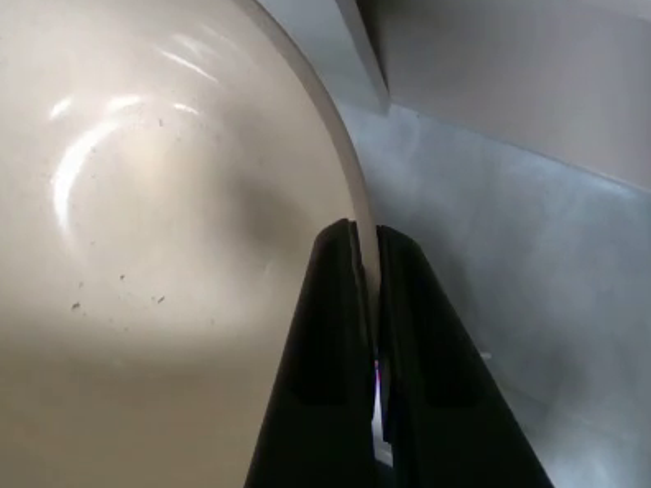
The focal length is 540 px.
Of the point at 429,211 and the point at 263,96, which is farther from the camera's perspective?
the point at 429,211

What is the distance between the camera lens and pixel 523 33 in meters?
0.524

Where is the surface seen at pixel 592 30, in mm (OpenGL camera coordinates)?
(251, 201, -511)

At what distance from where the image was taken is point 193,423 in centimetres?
16.5

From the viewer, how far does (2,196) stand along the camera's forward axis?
0.579 ft

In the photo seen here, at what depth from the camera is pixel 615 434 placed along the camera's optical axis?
60.0 cm

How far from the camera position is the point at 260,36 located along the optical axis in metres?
0.124

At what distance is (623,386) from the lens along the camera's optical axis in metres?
0.600

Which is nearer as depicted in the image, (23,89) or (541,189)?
(23,89)

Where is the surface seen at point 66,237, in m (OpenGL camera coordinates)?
(-0.088, 0.002, -0.184)

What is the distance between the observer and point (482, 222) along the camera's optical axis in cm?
64.7

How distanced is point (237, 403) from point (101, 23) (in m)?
0.117

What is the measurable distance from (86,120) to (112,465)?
0.108 metres

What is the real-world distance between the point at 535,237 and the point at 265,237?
0.530m

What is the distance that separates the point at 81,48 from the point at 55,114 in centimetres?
2.5

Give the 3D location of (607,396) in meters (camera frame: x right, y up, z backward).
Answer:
(0.319, -0.173, -0.604)

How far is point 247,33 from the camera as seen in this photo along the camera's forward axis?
129 millimetres

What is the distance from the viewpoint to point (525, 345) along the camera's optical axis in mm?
629

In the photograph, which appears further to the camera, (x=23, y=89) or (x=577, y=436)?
(x=577, y=436)

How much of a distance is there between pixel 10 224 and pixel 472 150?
1.845 feet
